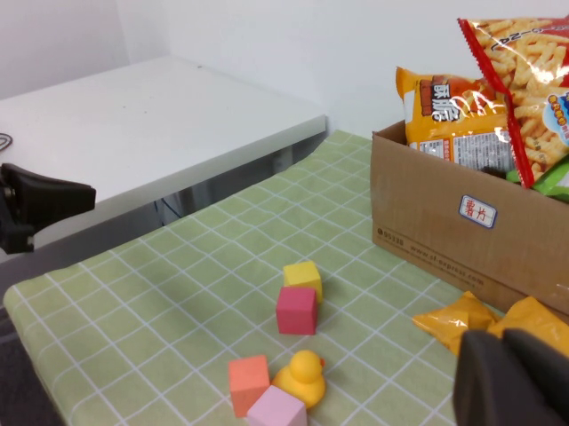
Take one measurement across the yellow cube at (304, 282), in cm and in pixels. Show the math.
Real span ≈ 4.0 cm
Edge pixels: (284, 285), (321, 281)
Apparent span = sqrt((321 - 284)^2 + (285 - 281)^2) = 37 px
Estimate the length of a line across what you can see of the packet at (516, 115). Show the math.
Real span ≈ 13.6 cm
Edge pixels: (513, 19), (518, 171)
Apparent span = sqrt((518 - 513)^2 + (171 - 19)^2) = 152 px
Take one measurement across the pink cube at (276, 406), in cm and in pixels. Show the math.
Real span ≈ 4.3 cm
Edge pixels: (252, 406), (305, 406)
Apparent span = 305 - 252 = 53 px
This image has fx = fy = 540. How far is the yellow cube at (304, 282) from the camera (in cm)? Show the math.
Depth = focal length * real span / apparent span = 540 * 4.0 / 37 = 58.4 cm
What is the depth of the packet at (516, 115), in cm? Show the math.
Depth = focal length * real span / apparent span = 540 * 13.6 / 152 = 48.3 cm
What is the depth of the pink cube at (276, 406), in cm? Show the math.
Depth = focal length * real span / apparent span = 540 * 4.3 / 53 = 43.8 cm
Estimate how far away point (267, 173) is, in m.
1.044
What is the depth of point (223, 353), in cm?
55.3
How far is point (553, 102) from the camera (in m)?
0.460
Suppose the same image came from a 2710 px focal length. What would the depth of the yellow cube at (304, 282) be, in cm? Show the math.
Depth = focal length * real span / apparent span = 2710 * 4.0 / 37 = 293.0 cm
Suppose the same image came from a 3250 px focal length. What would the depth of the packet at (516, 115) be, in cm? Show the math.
Depth = focal length * real span / apparent span = 3250 * 13.6 / 152 = 290.8 cm
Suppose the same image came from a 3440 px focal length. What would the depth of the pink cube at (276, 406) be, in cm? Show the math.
Depth = focal length * real span / apparent span = 3440 * 4.3 / 53 = 279.1 cm
